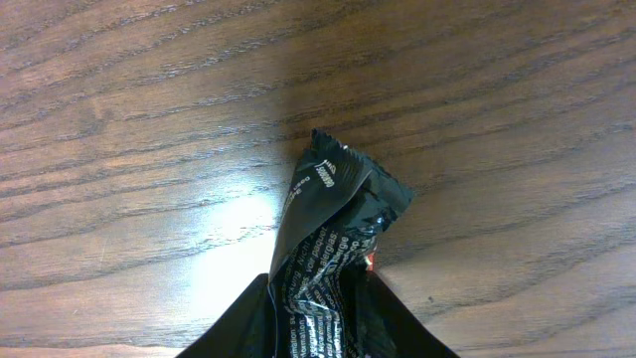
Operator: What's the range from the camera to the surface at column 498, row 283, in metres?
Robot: Close to 0.102 m.
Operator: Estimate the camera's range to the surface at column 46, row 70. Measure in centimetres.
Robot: About 9.2 cm from the camera.
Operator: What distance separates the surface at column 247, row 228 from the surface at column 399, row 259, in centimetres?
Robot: roughly 4.9 cm
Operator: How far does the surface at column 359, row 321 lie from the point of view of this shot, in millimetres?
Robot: Somewhere near 77 mm.
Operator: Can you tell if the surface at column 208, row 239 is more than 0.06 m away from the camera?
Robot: yes
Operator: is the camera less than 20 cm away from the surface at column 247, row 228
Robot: yes
